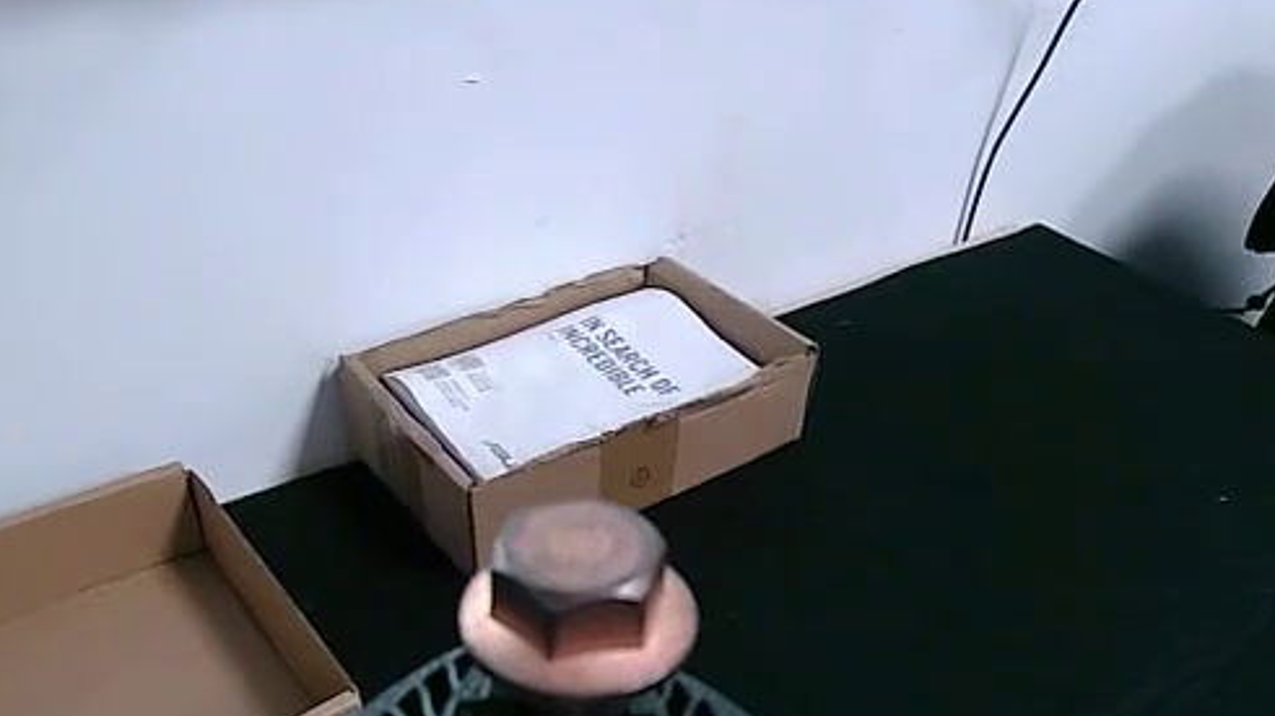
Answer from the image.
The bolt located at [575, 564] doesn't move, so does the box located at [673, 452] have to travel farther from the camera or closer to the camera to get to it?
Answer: Closer
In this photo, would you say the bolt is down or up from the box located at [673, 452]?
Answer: Down
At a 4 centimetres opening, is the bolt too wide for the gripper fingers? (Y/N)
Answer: N
